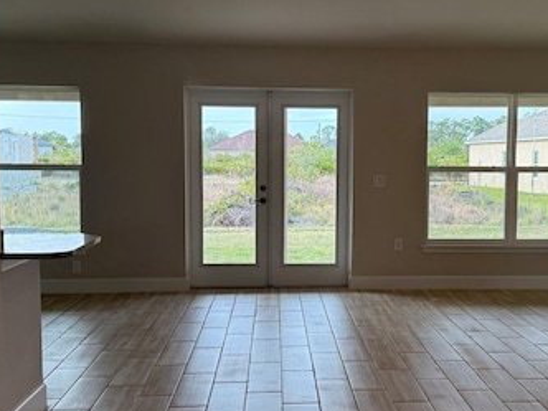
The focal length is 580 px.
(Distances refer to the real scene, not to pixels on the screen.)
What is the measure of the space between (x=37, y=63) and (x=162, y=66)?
112cm

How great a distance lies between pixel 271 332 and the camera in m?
4.27

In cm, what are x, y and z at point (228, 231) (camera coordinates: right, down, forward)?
(-44, 27, 590)

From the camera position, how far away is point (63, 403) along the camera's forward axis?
3079 mm

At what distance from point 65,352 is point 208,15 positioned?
2877mm

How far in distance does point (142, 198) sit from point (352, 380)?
313 centimetres

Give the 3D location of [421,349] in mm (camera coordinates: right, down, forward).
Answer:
(993, 963, 3818)

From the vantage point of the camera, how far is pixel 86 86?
18.5 feet

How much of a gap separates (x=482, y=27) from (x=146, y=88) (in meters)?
3.14

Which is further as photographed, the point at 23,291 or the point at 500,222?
the point at 500,222

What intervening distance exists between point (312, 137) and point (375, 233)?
1.14 metres

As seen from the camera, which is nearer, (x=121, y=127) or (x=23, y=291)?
(x=23, y=291)

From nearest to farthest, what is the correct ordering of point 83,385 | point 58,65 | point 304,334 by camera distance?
point 83,385 < point 304,334 < point 58,65

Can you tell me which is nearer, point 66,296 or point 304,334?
point 304,334

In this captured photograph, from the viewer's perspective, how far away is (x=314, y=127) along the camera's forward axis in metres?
5.84

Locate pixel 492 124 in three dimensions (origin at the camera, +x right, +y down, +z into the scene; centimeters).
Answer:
(221, -81, 574)

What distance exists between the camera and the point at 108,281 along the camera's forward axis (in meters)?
5.76

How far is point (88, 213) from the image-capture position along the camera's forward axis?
225 inches

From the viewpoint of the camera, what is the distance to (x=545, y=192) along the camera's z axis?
5738 millimetres

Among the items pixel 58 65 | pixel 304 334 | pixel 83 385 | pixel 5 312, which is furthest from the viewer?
pixel 58 65

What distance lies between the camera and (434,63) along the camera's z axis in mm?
5619

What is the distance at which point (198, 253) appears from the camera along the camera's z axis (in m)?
5.93

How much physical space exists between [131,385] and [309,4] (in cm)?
318
